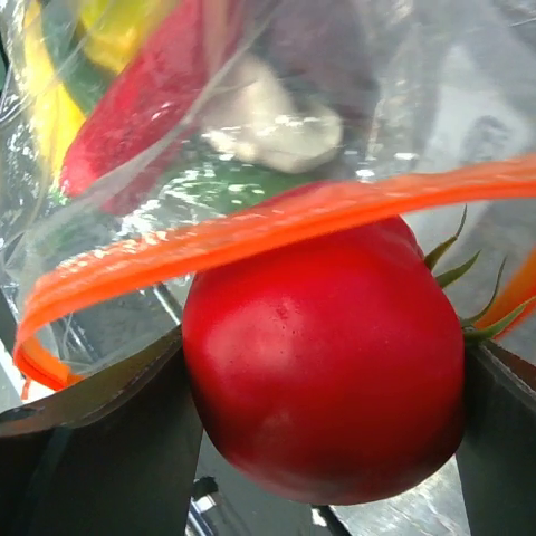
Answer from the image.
If a hook dragged the red pepper seen at <155, 89> horizontally until it lined up with the picture's centre, would it move right or left?
a. right
b. left
a.
Assuming identical actual sizes, which would cover fewer pixels: the red fruit seen at <323, 335> or the red pepper seen at <155, 89>?
a. the red pepper
b. the red fruit
a.
If the picture were rotated 90 degrees clockwise, would the red fruit seen at <323, 335> appear above or below the red pepper seen at <155, 89>?
a. above
b. below
b.
